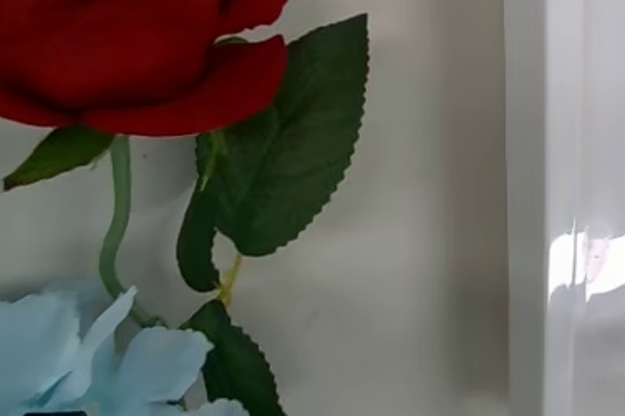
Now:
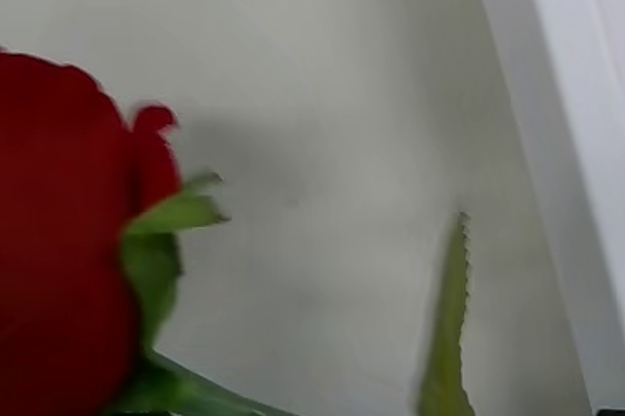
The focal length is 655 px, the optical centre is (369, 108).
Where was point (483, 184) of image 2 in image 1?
out of view
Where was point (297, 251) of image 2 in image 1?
out of view
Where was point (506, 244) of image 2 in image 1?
out of view
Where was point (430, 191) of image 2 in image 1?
out of view
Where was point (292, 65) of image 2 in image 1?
out of view
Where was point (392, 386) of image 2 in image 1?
hidden
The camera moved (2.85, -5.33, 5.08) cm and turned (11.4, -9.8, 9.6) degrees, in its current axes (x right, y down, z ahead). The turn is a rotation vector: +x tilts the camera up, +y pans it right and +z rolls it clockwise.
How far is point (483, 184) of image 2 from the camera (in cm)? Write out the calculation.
In image 1: out of view, so can't triangulate
Estimated depth ≈ 16.7 cm
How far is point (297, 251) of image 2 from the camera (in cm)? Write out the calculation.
In image 1: out of view, so can't triangulate
Estimated depth ≈ 16.3 cm
